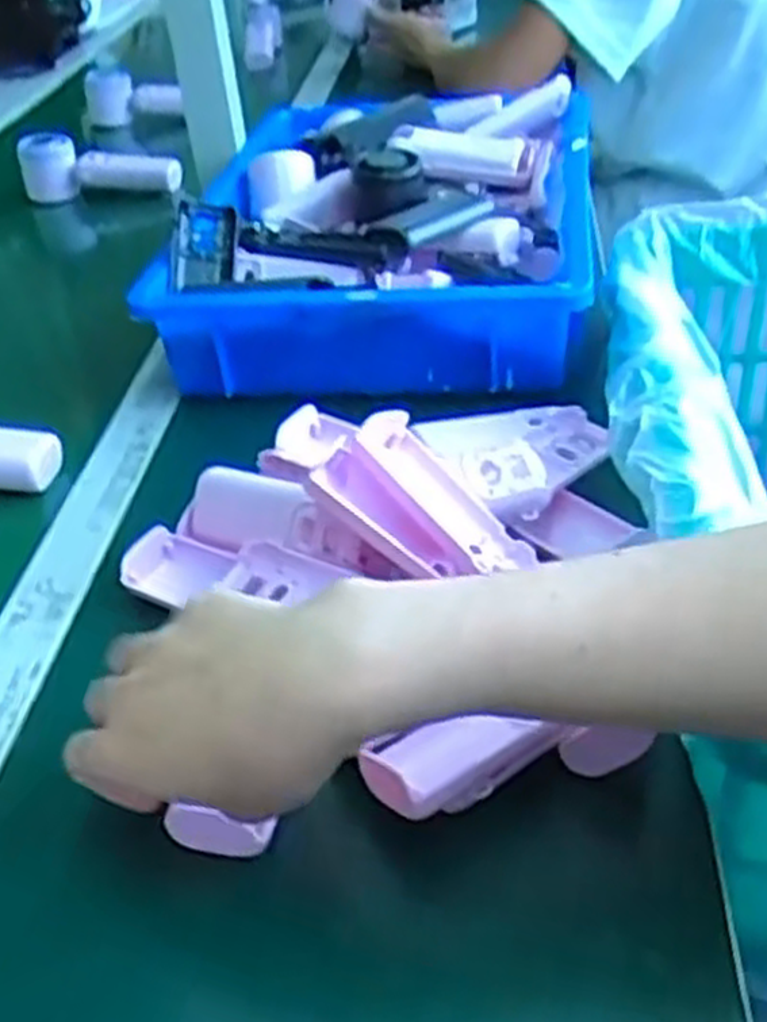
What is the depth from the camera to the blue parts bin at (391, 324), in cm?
79.4
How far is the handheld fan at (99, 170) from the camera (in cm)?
108.7
